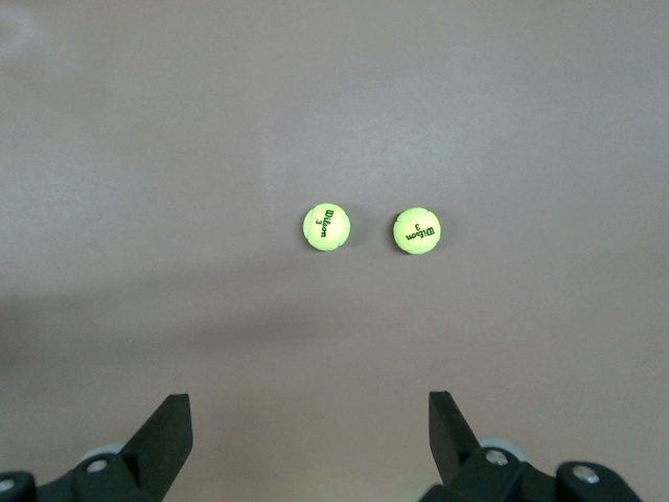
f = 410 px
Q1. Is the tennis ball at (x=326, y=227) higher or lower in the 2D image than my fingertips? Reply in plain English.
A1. The tennis ball at (x=326, y=227) is higher in the 2D image.

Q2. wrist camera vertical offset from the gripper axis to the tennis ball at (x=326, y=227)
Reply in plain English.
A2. That's 4.8 centimeters up, gripper frame.

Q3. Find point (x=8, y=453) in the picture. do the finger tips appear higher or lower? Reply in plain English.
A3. In the picture, the finger tips appear higher than point (x=8, y=453).

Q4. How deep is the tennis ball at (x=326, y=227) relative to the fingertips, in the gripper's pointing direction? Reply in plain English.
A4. Approx. 41.2 centimeters.

